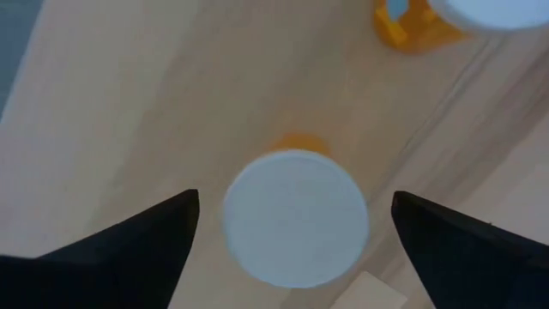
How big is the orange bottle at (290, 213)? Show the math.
Real size ≈ 4.3 cm
Opposite edges: (250, 163), (340, 275)
Size in pixels = √((340 − 250)² + (275 − 163)²) = 144 px
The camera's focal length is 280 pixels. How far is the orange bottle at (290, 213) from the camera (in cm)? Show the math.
Depth = focal length × real size ÷ size in pixels = 280 × 4.3 ÷ 144 = 8.4 cm
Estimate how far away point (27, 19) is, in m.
0.138
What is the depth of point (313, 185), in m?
0.078
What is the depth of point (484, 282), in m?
0.067
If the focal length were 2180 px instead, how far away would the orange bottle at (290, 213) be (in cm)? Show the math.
Depth = focal length × real size ÷ size in pixels = 2180 × 4.3 ÷ 144 = 65.1 cm
